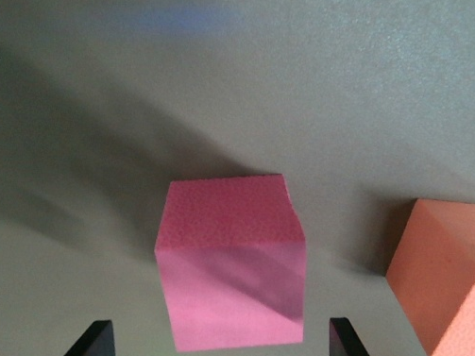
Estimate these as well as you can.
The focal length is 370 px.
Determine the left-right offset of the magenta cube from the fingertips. right by 5 mm
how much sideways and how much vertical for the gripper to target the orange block right by 109 mm / up by 25 mm
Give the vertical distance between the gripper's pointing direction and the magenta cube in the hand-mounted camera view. up by 41 mm
